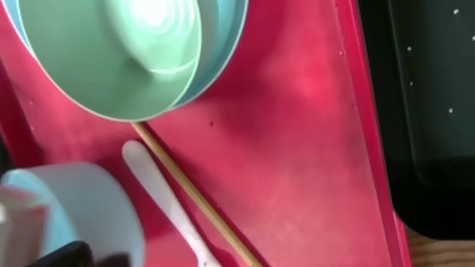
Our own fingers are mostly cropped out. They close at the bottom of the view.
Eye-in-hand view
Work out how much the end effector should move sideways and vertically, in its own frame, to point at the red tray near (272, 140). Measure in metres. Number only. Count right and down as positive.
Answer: (-0.019, 0.070)
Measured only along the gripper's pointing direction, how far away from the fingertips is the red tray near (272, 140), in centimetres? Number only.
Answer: 18.0
